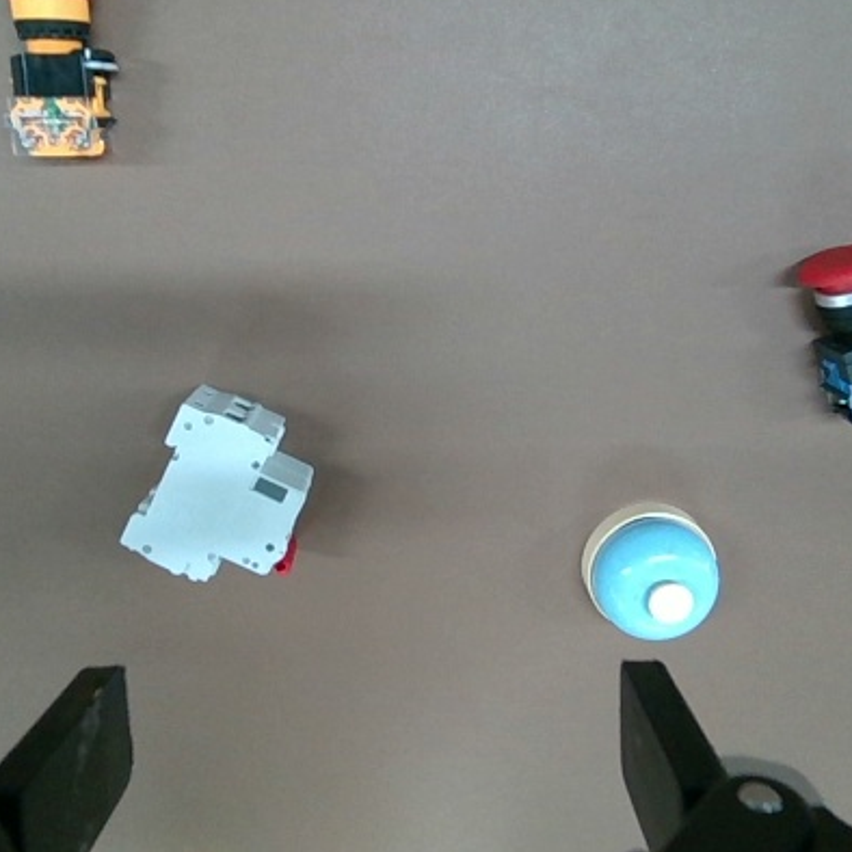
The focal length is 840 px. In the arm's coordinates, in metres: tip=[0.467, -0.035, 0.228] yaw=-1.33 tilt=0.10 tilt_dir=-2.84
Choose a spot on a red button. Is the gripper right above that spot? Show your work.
Red button: pixel (840, 271)
Where the gripper would land: (396, 390)
Offset right in the picture: about 0.193 m
Offset up in the picture: about 0.057 m
Picture right, in the arm's axes = (cos(yaw), sin(yaw)) = (cos(-1.33), sin(-1.33)) = (0.238, -0.971)
Picture up, in the arm's axes = (-sin(yaw), cos(yaw)) = (0.971, 0.238)
Move = offset right * picture right + offset up * picture up = 0.193 * (0.238, -0.971) + 0.057 * (0.971, 0.238) = (0.101, -0.174) m
Goal = tip + move = (0.467, -0.035) + (0.101, -0.174) = (0.568, -0.209) m
Length of the move = sqrt(0.101^2 + (-0.174)^2) = 0.201 m
Lined up (within 0.02 m)? 0.201 >= 0.02, so no
